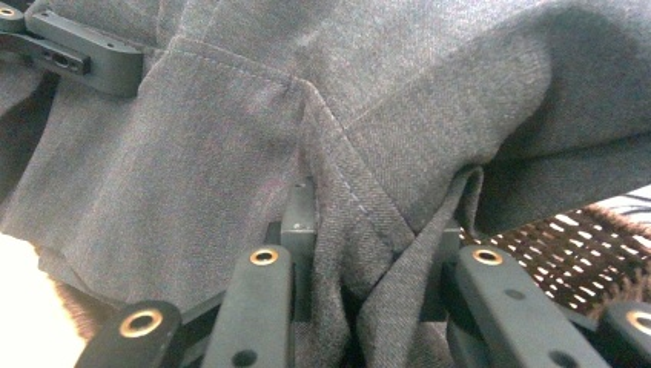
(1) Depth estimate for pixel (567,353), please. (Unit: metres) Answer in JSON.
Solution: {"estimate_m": 0.046}
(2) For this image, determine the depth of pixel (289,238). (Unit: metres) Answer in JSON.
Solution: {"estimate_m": 0.073}
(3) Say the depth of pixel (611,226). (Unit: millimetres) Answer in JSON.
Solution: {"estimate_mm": 216}
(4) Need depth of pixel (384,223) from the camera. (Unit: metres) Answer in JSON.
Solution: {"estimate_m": 0.072}
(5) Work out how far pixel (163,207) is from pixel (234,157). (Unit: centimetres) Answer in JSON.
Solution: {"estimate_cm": 5.3}
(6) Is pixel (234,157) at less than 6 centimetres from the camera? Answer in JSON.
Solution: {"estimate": false}
